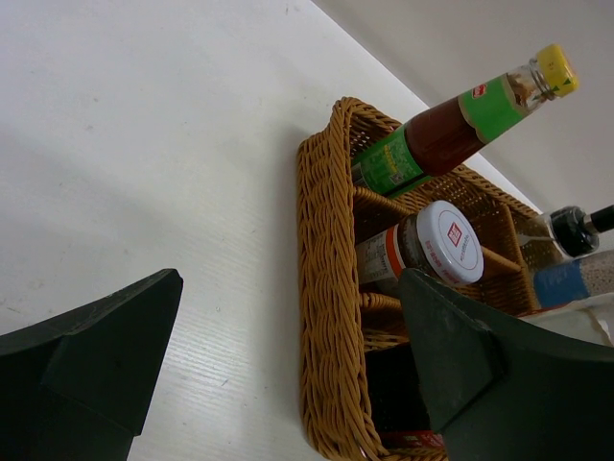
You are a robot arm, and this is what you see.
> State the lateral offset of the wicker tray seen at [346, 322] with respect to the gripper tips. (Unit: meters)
About 0.033 m right, I think.
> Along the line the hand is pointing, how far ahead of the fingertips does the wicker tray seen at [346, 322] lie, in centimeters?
It's 2.1 cm.
